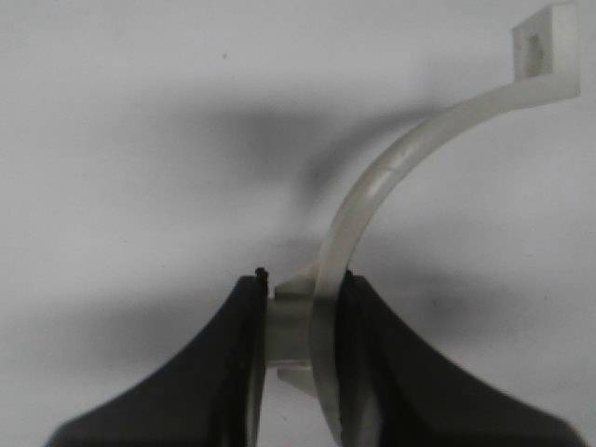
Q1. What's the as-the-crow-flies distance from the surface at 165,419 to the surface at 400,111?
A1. ~0.140 m.

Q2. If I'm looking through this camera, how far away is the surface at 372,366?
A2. ~0.082 m.

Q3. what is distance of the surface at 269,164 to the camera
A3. ~0.166 m.

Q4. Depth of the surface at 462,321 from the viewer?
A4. ~0.185 m.

